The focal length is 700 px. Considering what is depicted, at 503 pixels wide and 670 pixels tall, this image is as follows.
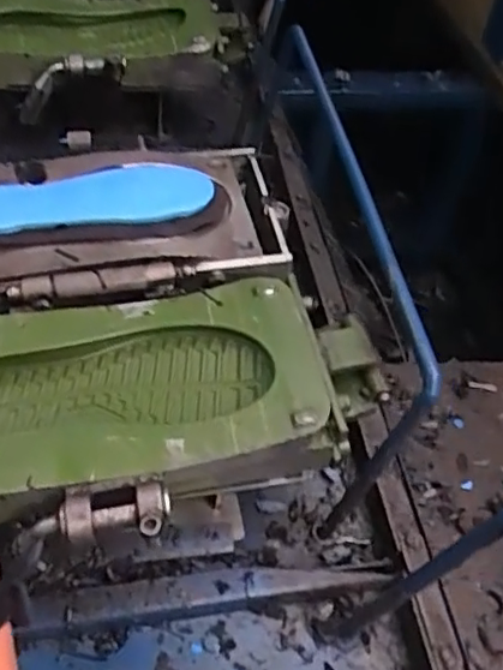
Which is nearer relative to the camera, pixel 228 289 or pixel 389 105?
pixel 228 289

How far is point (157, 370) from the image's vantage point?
62.6 centimetres

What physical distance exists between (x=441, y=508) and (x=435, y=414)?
0.437 ft

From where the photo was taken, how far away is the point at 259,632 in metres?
0.637

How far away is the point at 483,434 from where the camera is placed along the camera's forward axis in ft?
3.125

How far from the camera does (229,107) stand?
3.579ft

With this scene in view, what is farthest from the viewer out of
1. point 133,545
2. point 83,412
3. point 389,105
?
point 389,105

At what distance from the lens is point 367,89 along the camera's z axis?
1.394 metres

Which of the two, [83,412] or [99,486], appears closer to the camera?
[99,486]

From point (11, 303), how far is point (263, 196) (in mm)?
296

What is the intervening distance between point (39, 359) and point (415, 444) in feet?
1.652

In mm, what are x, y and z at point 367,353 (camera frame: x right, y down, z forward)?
(97, 15, 595)

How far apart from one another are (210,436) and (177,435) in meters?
0.027

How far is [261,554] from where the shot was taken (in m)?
0.682

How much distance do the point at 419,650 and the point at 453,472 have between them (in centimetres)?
30.0

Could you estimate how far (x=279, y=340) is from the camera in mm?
608

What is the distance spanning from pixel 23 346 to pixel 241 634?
1.024 feet

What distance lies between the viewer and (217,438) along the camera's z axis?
0.552 metres

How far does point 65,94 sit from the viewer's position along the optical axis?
901mm

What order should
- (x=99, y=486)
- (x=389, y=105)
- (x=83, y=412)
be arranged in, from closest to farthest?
1. (x=99, y=486)
2. (x=83, y=412)
3. (x=389, y=105)

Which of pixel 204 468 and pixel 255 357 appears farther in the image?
pixel 255 357

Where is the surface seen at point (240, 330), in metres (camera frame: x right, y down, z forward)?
(-0.010, -0.004, 0.620)

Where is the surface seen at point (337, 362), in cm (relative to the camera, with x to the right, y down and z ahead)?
(7.2, 2.2, 59.5)
